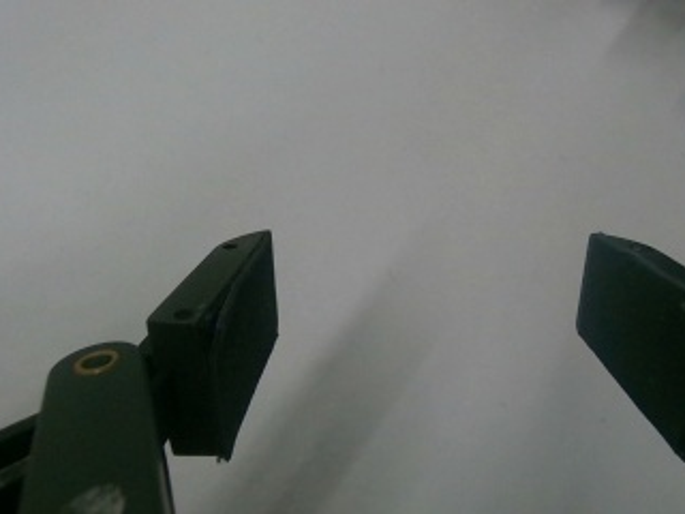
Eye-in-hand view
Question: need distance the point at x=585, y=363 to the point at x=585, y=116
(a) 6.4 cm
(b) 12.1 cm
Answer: b

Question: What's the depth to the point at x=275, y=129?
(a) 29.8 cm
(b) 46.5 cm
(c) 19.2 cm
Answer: c

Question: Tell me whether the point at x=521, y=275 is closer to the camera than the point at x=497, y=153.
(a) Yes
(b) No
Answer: a

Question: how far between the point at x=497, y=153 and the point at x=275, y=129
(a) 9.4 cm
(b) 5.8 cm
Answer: a

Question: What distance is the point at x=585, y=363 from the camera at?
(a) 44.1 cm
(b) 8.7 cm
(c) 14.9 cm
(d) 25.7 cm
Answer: c

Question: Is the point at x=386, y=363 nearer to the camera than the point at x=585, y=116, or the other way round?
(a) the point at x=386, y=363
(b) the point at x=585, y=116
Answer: a

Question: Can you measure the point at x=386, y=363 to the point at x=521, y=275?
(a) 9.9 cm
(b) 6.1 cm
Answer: b

